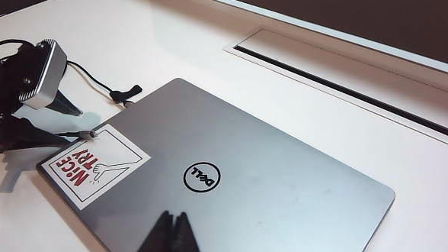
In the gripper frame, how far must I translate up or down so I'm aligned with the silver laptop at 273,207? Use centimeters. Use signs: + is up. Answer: -19.0
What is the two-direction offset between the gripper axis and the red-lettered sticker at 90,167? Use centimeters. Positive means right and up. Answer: [-12.9, -19.6]
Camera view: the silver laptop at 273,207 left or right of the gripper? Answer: right
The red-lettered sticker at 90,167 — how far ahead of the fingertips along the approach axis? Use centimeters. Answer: 22.5
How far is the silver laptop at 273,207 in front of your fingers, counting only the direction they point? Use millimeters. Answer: 169
